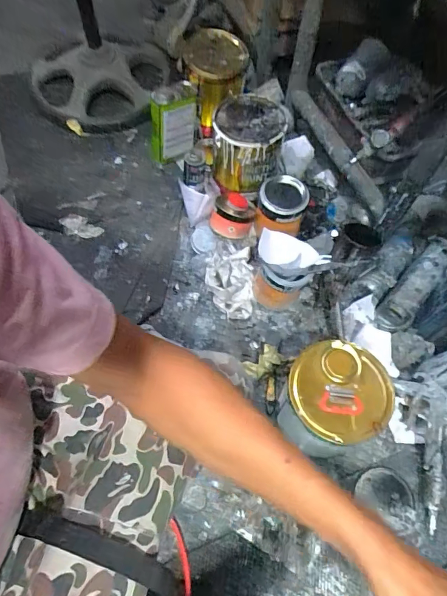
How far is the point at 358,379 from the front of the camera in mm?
651

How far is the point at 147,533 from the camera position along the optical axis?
41.7cm

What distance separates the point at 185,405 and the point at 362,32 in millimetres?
1037

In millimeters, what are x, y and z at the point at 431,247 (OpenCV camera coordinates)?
(445, -108, 871)

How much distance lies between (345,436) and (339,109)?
75.4cm

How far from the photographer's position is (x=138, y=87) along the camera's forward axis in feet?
3.924

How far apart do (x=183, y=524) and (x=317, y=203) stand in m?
0.820

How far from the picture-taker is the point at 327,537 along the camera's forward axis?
310 mm

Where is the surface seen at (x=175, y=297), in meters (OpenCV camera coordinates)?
(-0.110, -0.001, 0.933)

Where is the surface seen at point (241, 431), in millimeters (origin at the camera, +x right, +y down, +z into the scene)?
(15, 110, 336)

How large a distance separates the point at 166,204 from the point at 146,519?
0.777m

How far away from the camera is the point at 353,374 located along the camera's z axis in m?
0.654

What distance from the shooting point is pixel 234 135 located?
2.926ft

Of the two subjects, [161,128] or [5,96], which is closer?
[161,128]

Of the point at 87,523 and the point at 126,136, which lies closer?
the point at 87,523

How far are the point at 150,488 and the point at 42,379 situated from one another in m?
0.207

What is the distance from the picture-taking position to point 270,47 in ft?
3.858

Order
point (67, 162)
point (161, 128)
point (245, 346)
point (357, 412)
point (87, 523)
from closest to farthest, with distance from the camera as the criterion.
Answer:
1. point (87, 523)
2. point (357, 412)
3. point (245, 346)
4. point (161, 128)
5. point (67, 162)

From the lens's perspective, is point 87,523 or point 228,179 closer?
point 87,523

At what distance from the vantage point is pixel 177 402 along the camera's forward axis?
35.1cm

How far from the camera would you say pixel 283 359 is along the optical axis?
2.737ft

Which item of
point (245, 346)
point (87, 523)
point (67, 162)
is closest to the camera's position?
point (87, 523)

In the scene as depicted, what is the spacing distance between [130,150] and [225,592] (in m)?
1.046
